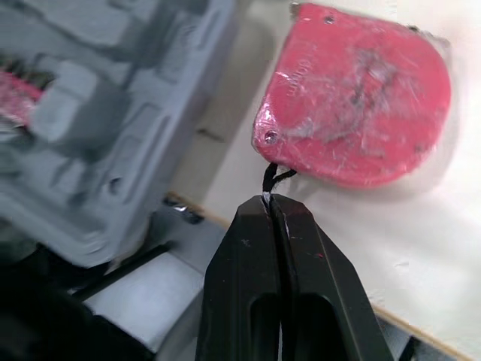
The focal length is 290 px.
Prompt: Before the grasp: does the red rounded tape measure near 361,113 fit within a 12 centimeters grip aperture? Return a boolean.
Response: True

